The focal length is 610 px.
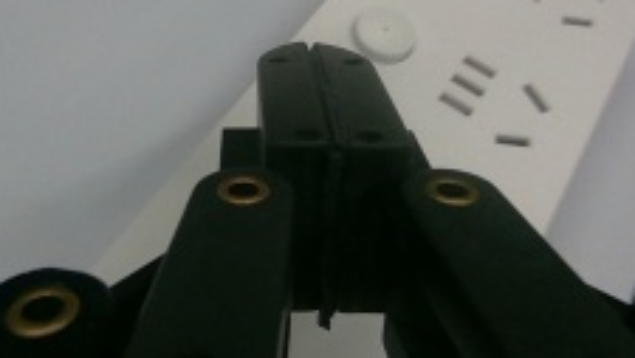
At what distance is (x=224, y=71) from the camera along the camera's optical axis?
172 mm

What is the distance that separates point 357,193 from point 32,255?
0.310 ft

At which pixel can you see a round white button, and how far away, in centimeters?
(382, 35), 14.5 centimeters

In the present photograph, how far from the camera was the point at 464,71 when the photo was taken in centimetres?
14.6

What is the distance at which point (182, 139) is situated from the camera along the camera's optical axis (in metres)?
0.161

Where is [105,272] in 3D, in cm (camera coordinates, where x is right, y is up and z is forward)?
(-3.6, -1.6, 10.3)

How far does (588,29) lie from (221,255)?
129 millimetres

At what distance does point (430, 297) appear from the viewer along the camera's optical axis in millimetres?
72

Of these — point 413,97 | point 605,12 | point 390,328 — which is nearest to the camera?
point 390,328

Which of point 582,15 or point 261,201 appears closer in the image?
point 261,201

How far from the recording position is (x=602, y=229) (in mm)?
170

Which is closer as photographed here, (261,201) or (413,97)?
(261,201)

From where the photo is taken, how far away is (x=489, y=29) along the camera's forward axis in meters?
0.152

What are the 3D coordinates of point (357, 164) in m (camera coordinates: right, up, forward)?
(0.005, 0.002, 0.083)

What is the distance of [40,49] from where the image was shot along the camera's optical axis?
166mm

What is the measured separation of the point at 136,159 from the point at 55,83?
0.034m

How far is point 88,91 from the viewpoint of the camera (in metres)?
0.163

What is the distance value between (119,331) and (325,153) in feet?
0.114
